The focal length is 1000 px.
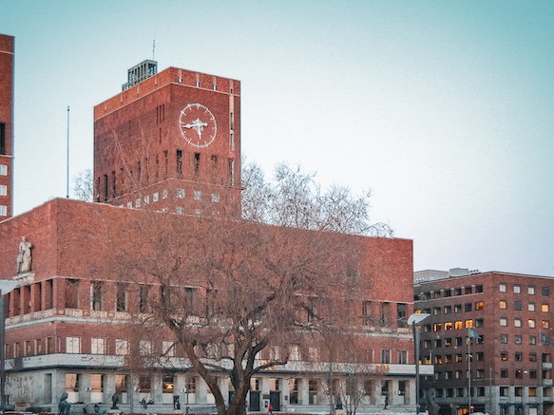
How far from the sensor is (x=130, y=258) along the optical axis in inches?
2012

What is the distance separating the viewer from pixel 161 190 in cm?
5445

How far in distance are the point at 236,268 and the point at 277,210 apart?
4.13m

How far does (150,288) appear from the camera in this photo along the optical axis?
52.5 m

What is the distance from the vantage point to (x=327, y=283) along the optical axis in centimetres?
5092

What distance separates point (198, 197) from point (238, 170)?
4.56m

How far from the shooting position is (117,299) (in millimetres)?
56817

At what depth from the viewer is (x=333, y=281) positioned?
168ft

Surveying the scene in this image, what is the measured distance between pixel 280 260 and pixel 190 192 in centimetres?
689

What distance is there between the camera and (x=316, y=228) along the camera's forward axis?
172 feet

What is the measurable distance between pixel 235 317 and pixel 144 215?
7222mm

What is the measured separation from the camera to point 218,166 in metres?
70.8

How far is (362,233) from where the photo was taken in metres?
54.8

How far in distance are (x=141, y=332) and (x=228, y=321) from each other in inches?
183

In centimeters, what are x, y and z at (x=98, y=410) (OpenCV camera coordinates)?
(-1243, 1416, 6943)

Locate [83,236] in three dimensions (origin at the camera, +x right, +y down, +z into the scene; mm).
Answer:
(-11331, 1725, 58149)

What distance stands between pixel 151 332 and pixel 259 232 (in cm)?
794

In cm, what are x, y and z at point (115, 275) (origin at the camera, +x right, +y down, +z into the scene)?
(-853, 361, 5259)
